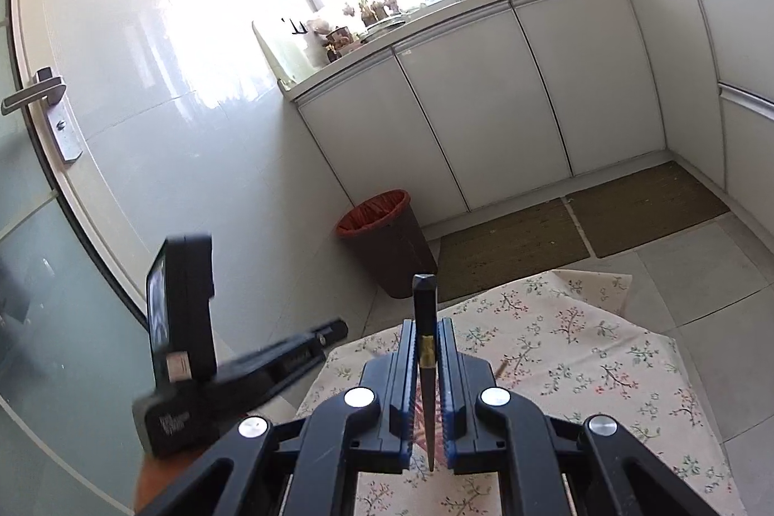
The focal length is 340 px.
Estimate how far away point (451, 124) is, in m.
1.082
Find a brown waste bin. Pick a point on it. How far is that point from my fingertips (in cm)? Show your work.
Where the fingertips would meet: pixel (430, 342), depth ~ 12.9 cm
Brown waste bin: pixel (382, 232), depth ~ 101.0 cm
Ahead = object depth - fingertip depth = 101.0 - 12.9 = 88.1 cm
Right of the fingertips ~ -13.4 cm
Down from the fingertips ~ -8.2 cm
Total distance = sqrt(ahead**2 + right**2 + down**2) = sqrt(88.1**2 + (-13.4)**2 + (-8.2)**2) = 89.5 cm
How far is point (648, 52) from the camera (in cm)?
82.0
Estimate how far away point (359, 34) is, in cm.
137.5
